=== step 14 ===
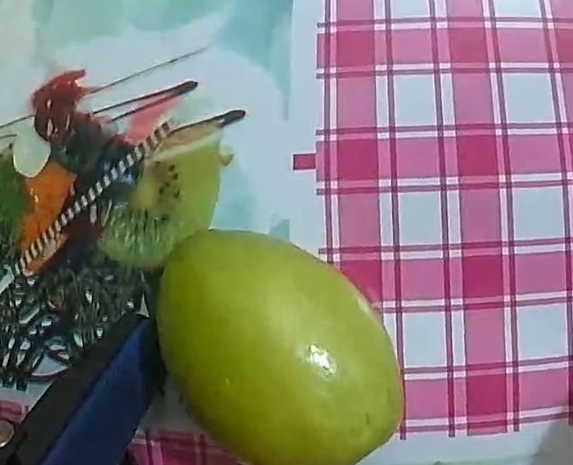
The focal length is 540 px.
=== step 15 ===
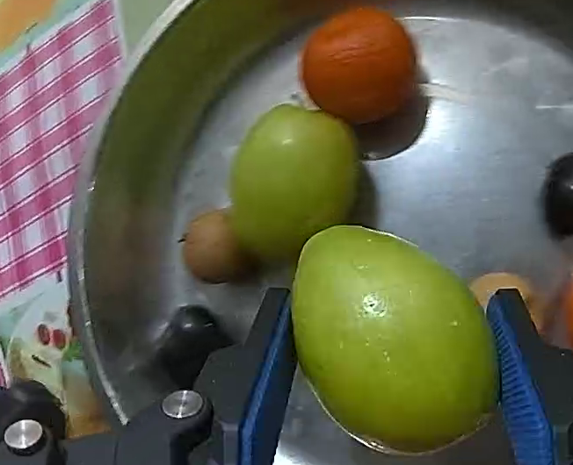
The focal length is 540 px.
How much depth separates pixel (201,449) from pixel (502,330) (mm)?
21
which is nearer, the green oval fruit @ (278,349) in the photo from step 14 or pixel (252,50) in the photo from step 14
green oval fruit @ (278,349) in the photo from step 14
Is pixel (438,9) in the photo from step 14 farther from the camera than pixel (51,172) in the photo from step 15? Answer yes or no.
No
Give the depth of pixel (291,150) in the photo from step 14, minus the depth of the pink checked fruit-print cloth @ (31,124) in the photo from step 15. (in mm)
-137
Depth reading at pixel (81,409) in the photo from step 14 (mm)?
83
